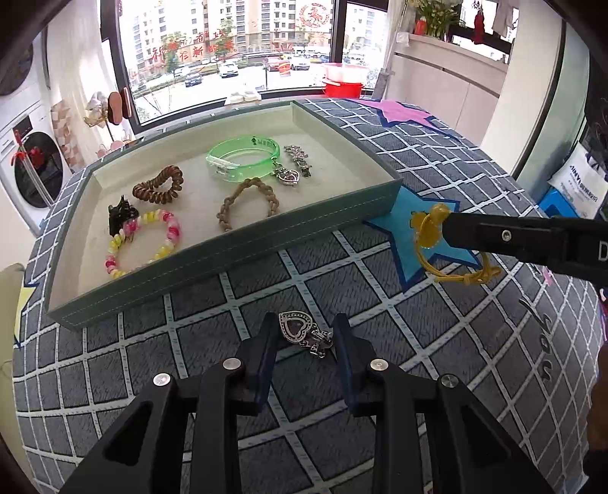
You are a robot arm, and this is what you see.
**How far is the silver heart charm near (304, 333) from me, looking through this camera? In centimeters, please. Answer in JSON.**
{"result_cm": 12.6}

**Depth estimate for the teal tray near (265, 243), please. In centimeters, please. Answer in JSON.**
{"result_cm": 14.5}

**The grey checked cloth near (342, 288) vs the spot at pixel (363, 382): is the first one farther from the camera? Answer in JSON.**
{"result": true}

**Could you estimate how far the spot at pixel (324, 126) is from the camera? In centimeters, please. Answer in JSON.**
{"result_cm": 22.9}

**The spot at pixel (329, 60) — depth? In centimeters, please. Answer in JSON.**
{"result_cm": 146.9}

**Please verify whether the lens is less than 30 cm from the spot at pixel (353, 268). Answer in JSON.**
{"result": true}

